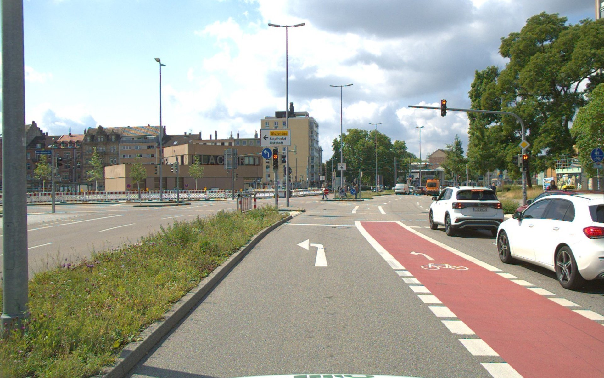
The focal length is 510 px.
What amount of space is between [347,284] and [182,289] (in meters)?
2.67

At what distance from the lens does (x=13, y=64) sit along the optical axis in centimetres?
454

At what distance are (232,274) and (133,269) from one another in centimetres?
176

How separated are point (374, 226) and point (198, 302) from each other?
13735 millimetres

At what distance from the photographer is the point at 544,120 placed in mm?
55867

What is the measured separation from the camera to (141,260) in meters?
8.17

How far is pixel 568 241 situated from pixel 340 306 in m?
4.09

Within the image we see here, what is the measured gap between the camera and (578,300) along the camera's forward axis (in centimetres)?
706

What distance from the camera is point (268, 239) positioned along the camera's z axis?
14.2 m

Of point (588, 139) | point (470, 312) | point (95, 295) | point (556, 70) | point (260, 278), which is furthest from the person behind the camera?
point (556, 70)

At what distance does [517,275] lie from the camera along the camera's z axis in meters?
8.98

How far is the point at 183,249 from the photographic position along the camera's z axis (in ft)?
31.6

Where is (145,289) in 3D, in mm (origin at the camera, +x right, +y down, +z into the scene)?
(-2007, 1233, 6322)

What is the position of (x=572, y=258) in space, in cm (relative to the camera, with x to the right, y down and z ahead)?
(421, 109, 804)

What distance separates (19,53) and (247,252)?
7379mm

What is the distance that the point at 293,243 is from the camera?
44.6 ft

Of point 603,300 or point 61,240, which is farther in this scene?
point 61,240

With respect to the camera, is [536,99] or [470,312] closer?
[470,312]

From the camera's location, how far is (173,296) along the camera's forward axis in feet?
20.4

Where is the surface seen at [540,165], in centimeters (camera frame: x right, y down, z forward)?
(2529, -206, 5506)

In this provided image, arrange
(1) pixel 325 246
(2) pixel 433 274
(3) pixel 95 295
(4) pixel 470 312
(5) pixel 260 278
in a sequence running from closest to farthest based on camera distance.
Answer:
(3) pixel 95 295 < (4) pixel 470 312 < (5) pixel 260 278 < (2) pixel 433 274 < (1) pixel 325 246

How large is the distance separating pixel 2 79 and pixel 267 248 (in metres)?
8.41

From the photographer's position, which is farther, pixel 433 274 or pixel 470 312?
pixel 433 274
